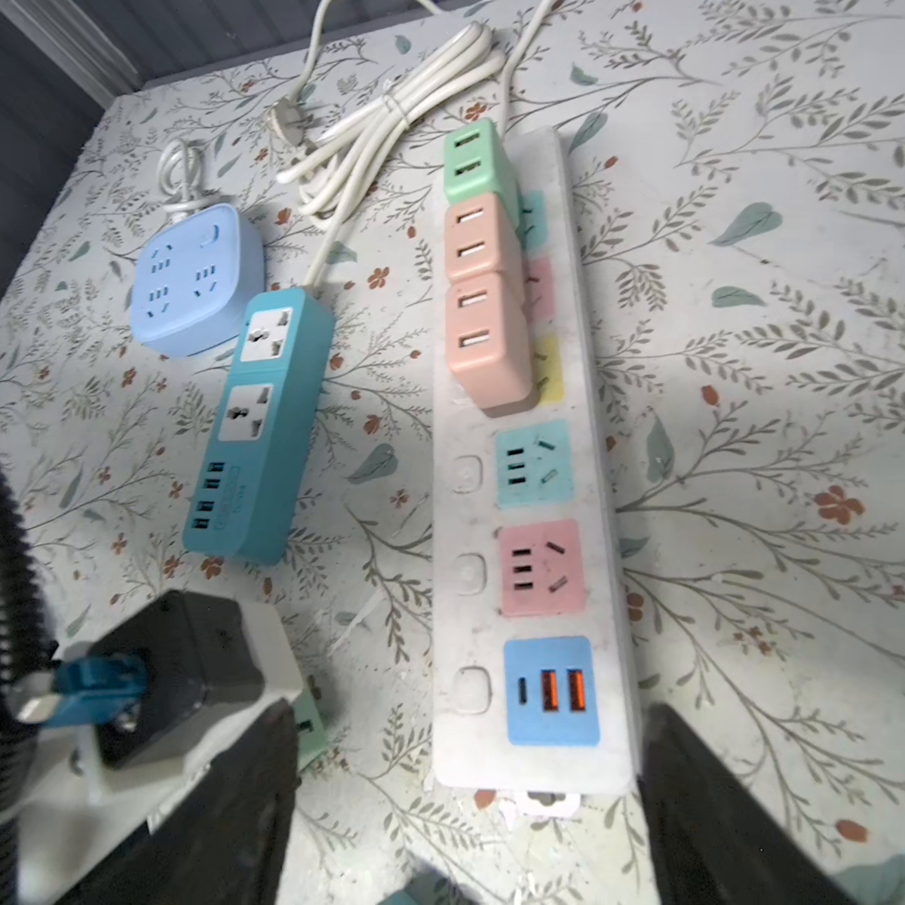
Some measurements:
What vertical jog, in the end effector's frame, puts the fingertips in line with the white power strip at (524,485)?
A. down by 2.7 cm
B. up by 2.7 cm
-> A. down by 2.7 cm
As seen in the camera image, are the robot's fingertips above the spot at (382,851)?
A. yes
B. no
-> A. yes
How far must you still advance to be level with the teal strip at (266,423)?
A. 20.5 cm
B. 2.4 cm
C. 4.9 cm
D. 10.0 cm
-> A. 20.5 cm
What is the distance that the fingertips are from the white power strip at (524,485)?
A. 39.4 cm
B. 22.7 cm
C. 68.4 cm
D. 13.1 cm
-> D. 13.1 cm
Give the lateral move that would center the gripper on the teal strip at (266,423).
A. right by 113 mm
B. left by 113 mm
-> B. left by 113 mm
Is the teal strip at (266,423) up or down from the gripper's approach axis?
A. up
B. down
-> B. down
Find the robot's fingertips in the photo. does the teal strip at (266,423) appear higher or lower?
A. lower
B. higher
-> B. higher
